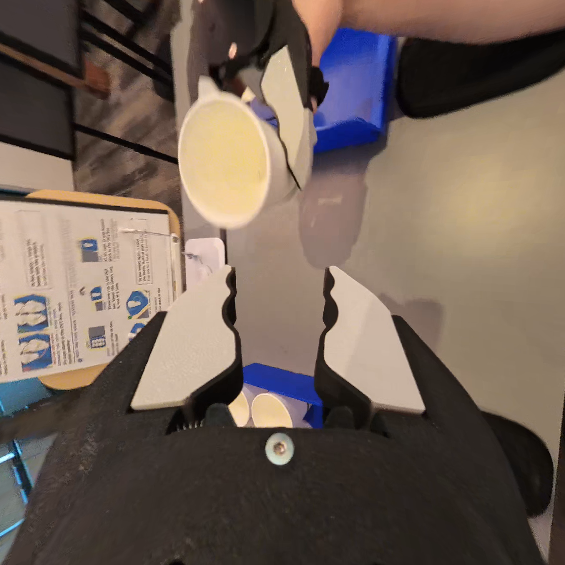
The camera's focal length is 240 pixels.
Does the point at x=503, y=117 lie beyond 580 mm of the camera? Return a boolean.
False
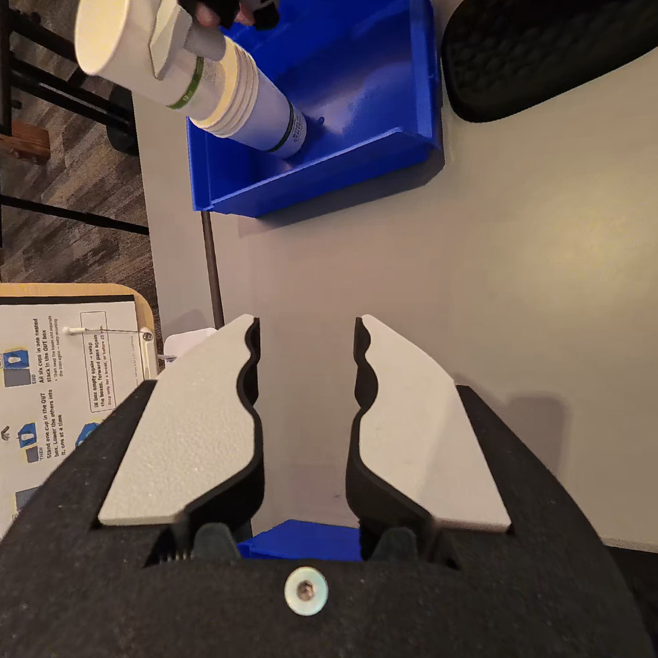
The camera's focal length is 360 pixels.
Does the point at x=162, y=273 lie beyond 300 mm of the camera? Return a boolean.
True
